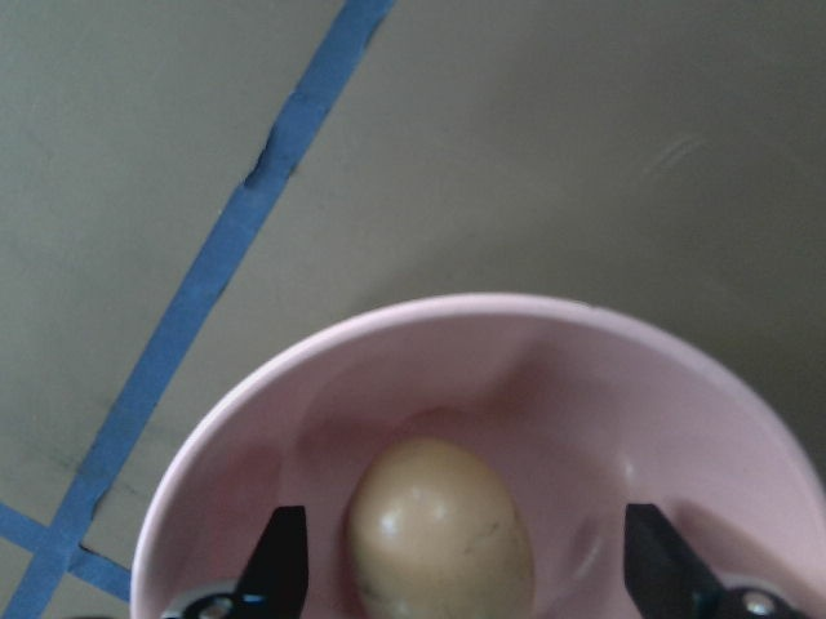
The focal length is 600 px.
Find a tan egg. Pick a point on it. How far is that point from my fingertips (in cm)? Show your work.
Where the fingertips would meet: pixel (462, 525), depth ≈ 16.0 cm
Tan egg: pixel (436, 535), depth ≈ 13.1 cm
Ahead = object depth - fingertip depth = 13.1 - 16.0 = -2.9 cm
Right of the fingertips ≈ -0.8 cm
Down from the fingertips ≈ -0.9 cm
Total distance = √(ahead² + right² + down²) = √((-2.9)² + (-0.8)² + (-0.9)²) = 3.1 cm
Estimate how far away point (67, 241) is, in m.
0.155
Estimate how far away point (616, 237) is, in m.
0.150
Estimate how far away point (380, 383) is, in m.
0.143
